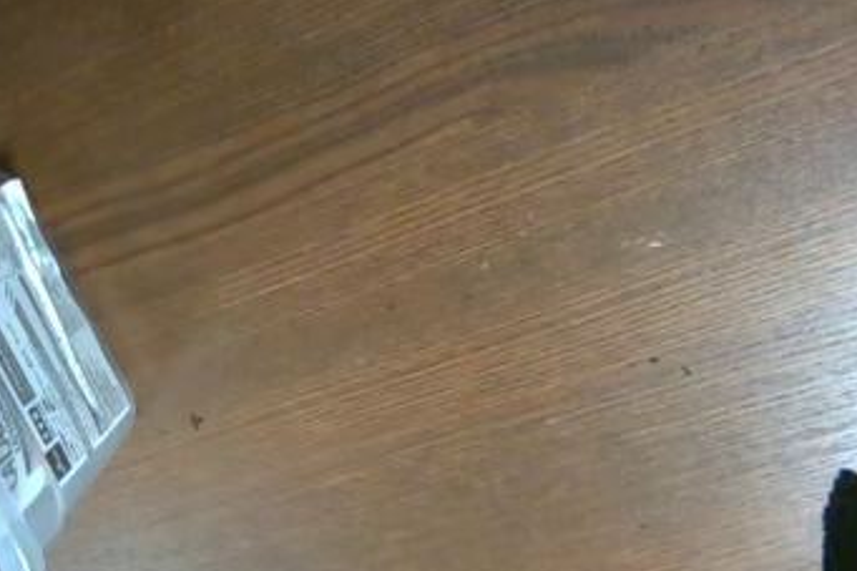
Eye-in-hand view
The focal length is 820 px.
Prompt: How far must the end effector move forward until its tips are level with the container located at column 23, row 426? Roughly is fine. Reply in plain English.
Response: The container located at column 23, row 426 is 5 inches ahead.

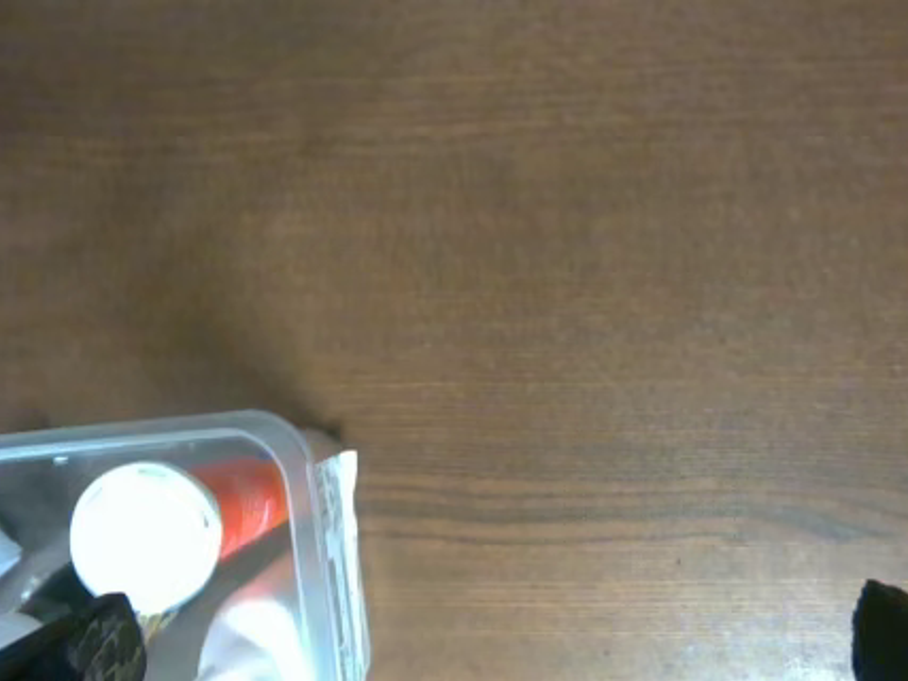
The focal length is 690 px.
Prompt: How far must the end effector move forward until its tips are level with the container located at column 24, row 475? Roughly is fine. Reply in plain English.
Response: The container located at column 24, row 475 is 7 inches ahead.

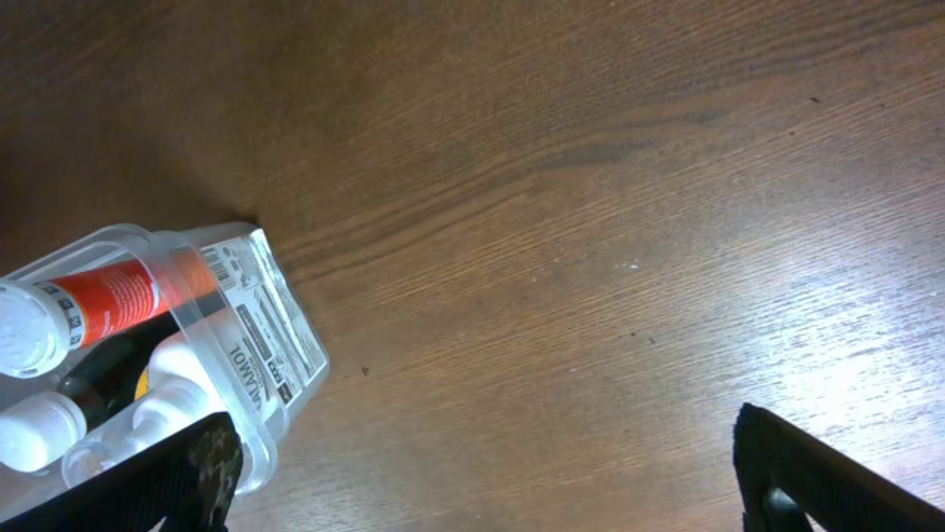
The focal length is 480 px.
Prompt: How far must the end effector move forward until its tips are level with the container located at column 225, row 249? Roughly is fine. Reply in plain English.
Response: The container located at column 225, row 249 is 6 inches ahead.

